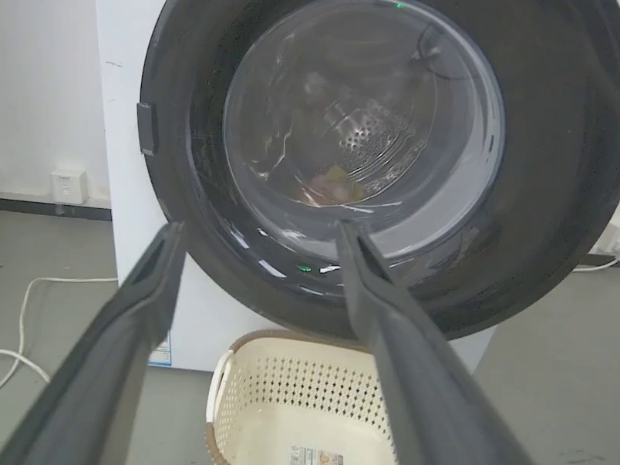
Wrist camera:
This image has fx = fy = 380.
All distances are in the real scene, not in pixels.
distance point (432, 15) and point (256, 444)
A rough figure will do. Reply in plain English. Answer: The distance separating point (432, 15) and point (256, 444) is roughly 65cm.
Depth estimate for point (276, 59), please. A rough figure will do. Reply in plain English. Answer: From the viewpoint of this photo, point (276, 59) is 45cm away.
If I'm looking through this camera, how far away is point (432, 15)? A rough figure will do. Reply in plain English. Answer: Point (432, 15) appears at a camera distance of 41cm.
